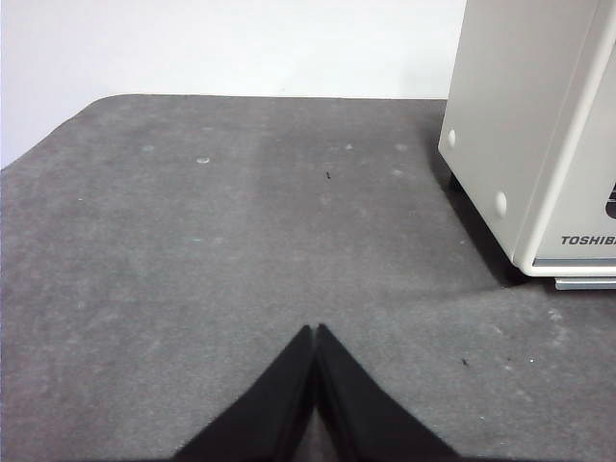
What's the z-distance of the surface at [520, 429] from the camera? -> The distance between the camera and the surface at [520, 429] comes out to 23.0 centimeters.
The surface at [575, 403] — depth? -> The distance from the camera to the surface at [575, 403] is 24.4 centimeters.
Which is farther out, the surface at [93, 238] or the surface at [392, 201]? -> Of the pair the surface at [93, 238] and the surface at [392, 201], the one farther out is the surface at [392, 201].
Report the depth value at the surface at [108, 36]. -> The depth of the surface at [108, 36] is 64.3 centimeters.
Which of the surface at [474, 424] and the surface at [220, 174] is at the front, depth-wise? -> When the surface at [474, 424] and the surface at [220, 174] are compared by distance to the camera, the closer is the surface at [474, 424].
